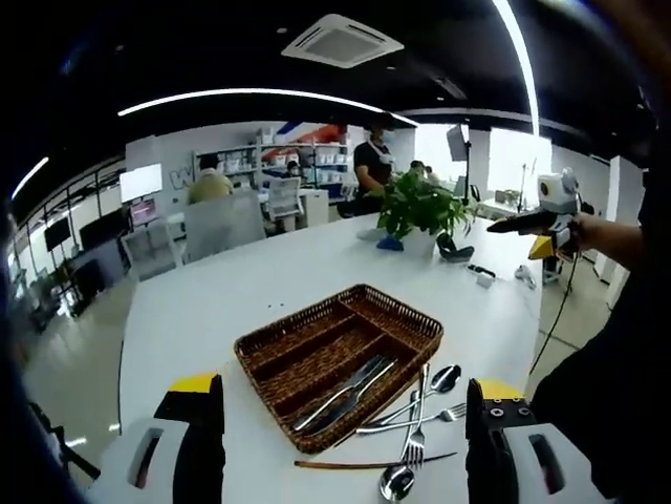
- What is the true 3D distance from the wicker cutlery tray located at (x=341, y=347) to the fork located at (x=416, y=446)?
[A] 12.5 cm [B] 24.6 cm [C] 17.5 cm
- B
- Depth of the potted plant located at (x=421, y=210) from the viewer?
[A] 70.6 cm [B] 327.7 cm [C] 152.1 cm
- A
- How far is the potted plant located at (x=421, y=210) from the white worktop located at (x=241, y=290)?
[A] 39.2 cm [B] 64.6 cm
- B
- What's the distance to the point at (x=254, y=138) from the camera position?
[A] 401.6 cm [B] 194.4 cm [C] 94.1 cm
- A
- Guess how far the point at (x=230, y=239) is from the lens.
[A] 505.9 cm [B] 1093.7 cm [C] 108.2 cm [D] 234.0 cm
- C
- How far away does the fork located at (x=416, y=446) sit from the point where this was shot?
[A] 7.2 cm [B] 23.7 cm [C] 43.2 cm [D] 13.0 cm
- B
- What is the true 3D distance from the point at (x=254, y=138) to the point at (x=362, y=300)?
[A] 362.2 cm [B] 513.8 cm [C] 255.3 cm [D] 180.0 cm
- B
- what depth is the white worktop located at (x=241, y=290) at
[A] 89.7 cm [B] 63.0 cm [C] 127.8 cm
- B
